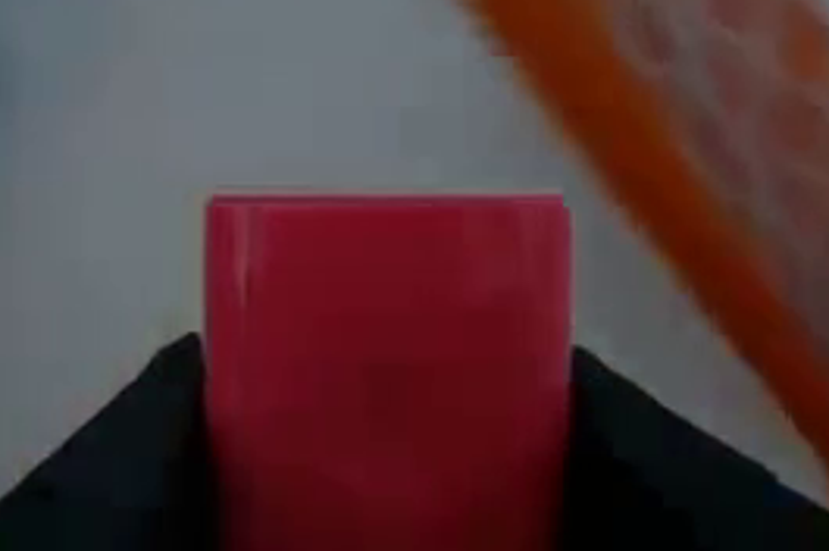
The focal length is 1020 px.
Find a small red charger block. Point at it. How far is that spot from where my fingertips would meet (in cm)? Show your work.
Where the fingertips would meet: at (366, 397), depth ≈ 10.9 cm
Small red charger block: at (383, 295), depth ≈ 8.8 cm
Ahead = object depth − fingertip depth = 8.8 − 10.9 = -2.1 cm
Right of the fingertips ≈ -0.1 cm
Down from the fingertips ≈ -1.2 cm
Straight-line distance = √(ahead² + right² + down²) = √((-2.1)² + (-0.1)² + (-1.2)²) = 2.4 cm
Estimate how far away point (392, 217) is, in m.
0.09
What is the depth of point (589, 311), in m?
0.29
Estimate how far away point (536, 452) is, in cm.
8.7
